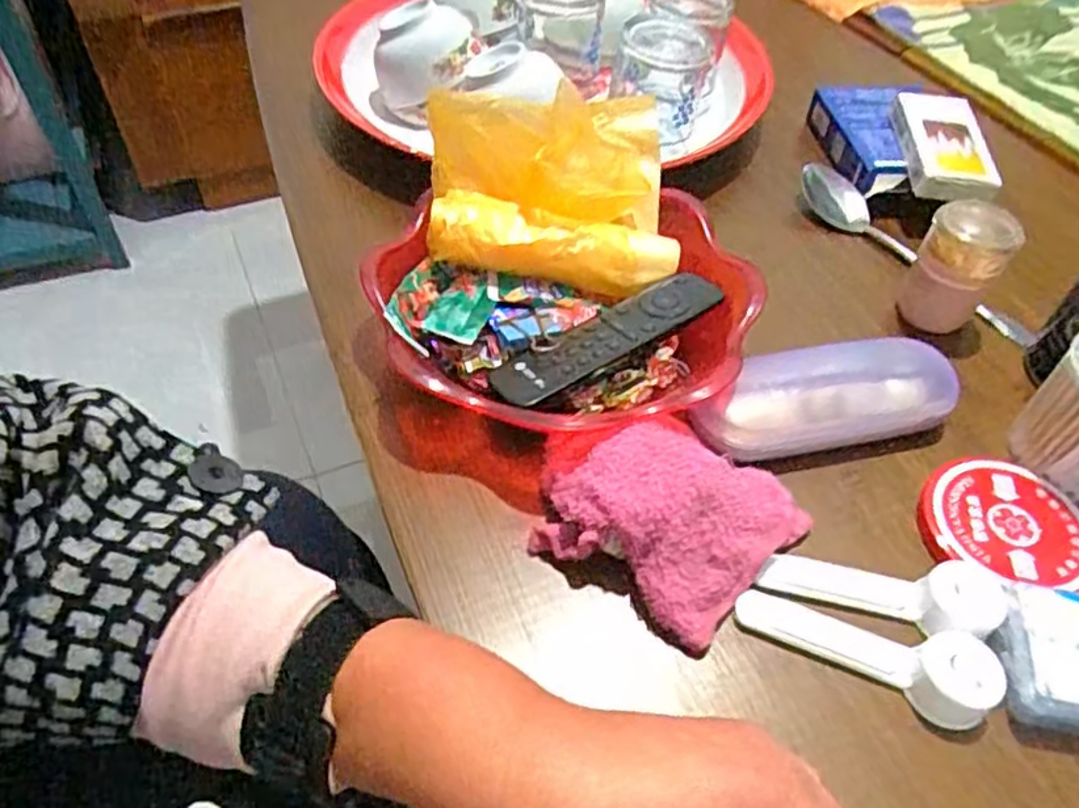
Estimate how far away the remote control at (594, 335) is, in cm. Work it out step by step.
Edge pixels: (499, 397), (712, 282)
Actual span across the view ≈ 13.3 cm
Apparent span = √((712 − 499)² + (397 − 282)²) = 242 px
Focal length ≈ 770 px
Distance = focal length × actual span / apparent span = 770 × 13.3 / 242 = 42.3 cm
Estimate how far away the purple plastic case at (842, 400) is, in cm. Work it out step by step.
Edge pixels: (689, 419), (956, 373)
Actual span across the view ≈ 14.6 cm
Apparent span = √((956 − 689)² + (419 − 373)²) = 271 px
Distance = focal length × actual span / apparent span = 770 × 14.6 / 271 = 41.5 cm
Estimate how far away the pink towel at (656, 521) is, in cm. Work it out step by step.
Edge pixels: (555, 474), (741, 594)
Actual span across the view ≈ 10.3 cm
Apparent span = √((741 − 555)² + (594 − 474)²) = 221 px
Distance = focal length × actual span / apparent span = 770 × 10.3 / 221 = 35.9 cm
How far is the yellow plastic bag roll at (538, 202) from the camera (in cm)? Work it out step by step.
Edge pixels: (426, 243), (679, 245)
Actual span across the view ≈ 15.0 cm
Apparent span = √((679 − 426)² + (245 − 243)²) = 253 px
Distance = focal length × actual span / apparent span = 770 × 15.0 / 253 = 45.7 cm
